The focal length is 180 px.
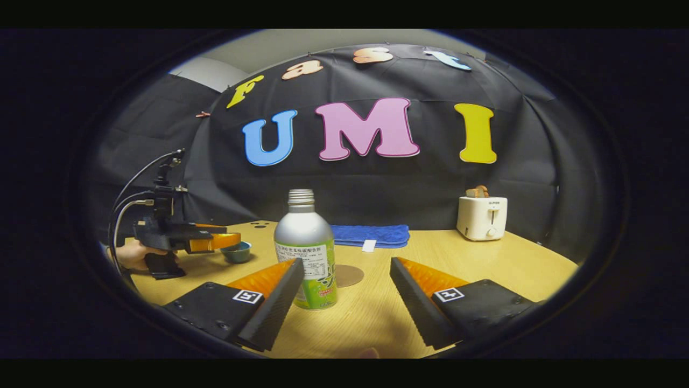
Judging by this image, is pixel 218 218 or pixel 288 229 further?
pixel 218 218

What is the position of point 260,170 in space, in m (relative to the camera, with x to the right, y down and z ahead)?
(-0.378, -0.144, 0.687)

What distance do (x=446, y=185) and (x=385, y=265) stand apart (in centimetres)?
37.7

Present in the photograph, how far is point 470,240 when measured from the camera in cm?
39.0

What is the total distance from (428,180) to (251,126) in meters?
0.788

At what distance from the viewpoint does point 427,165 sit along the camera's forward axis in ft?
1.683

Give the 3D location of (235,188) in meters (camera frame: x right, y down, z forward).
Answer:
(-0.571, -0.060, 0.756)

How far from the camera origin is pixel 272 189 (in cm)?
69.9

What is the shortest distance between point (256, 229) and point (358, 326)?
64.9 centimetres

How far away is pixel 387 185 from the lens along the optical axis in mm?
569

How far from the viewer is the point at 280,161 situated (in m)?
0.649

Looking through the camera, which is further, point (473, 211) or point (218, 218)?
point (218, 218)

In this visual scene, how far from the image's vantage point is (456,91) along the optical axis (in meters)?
0.404

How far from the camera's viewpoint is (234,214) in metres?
0.772

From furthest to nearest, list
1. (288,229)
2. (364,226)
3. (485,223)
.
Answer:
(364,226) → (485,223) → (288,229)

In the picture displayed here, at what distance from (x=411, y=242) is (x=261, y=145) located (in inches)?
28.39

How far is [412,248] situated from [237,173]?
0.835m

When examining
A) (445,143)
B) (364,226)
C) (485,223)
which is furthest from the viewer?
(364,226)

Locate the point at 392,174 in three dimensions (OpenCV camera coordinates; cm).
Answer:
(15.7, -9.0, 55.5)

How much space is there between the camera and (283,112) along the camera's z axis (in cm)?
59.6

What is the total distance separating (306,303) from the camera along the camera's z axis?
0.600 ft

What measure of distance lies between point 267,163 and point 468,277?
2.569ft

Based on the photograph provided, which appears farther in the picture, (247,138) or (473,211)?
(247,138)
